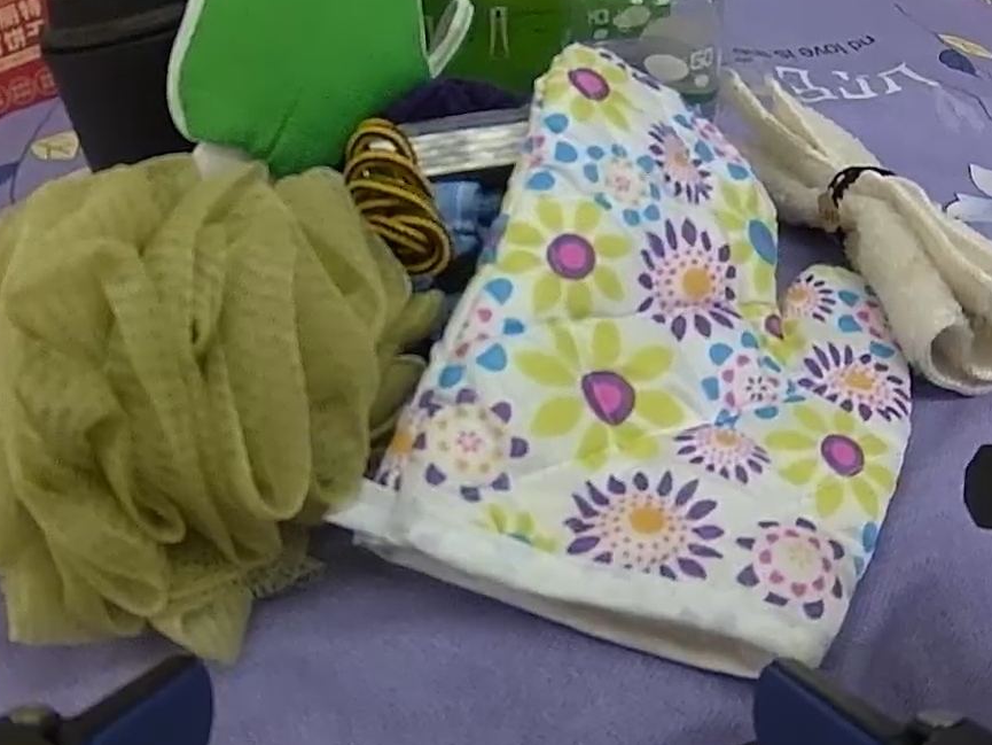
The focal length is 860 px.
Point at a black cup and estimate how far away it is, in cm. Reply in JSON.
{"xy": [118, 52], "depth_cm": 25.5}
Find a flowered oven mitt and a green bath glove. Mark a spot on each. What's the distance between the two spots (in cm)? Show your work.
Flowered oven mitt: at (651, 373), depth ≈ 21.5 cm
Green bath glove: at (296, 29), depth ≈ 27.0 cm
Gap in the image plane ≈ 17.0 cm
Depth gap = 27.0 - 21.5 = 5.5 cm
Total distance = √(gap in the image plane² + depth gap²) = √(17.0² + 5.5²) = 17.9 cm
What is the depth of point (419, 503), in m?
0.189
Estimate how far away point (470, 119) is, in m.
0.256
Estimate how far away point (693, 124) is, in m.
0.263
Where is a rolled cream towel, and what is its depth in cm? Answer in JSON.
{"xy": [914, 247], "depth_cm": 23.8}
